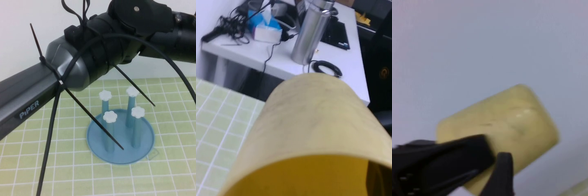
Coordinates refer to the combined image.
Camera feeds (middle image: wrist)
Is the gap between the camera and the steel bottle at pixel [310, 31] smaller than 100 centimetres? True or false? True
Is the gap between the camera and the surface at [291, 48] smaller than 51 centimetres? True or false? False
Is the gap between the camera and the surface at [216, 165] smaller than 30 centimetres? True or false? False
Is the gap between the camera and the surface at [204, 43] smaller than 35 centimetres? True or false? False
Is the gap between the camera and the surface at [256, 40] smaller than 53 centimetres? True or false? False
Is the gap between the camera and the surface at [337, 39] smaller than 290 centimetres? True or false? True
